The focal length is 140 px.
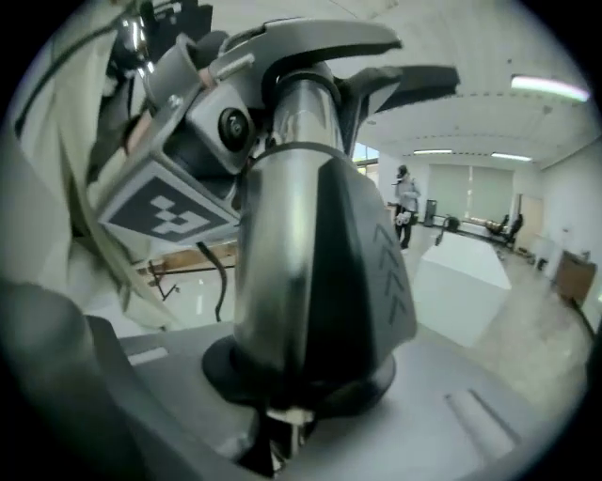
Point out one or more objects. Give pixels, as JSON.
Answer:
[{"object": "silver wand tube", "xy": [277, 245]}, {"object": "white block", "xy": [466, 267]}]

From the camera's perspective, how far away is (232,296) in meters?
1.390
